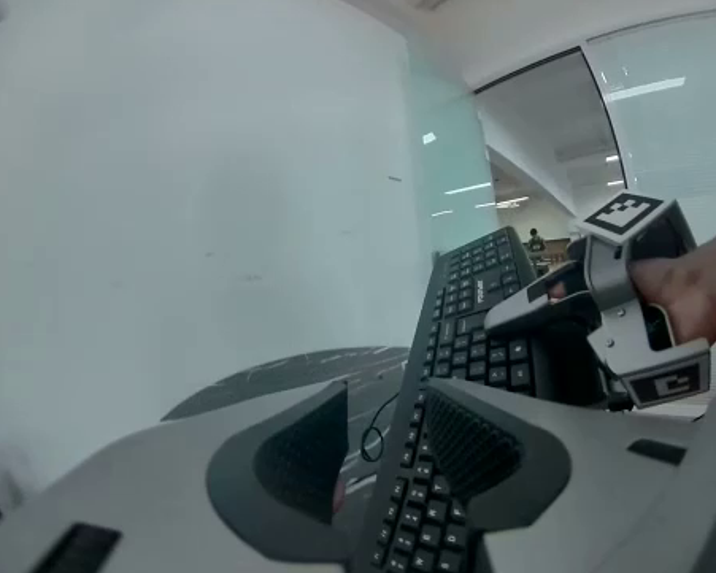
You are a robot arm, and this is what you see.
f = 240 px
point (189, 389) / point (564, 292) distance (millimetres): 866
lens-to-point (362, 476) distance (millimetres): 300
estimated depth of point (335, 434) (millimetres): 92
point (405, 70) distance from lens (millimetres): 1081
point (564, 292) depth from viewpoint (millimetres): 141
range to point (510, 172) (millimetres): 2828
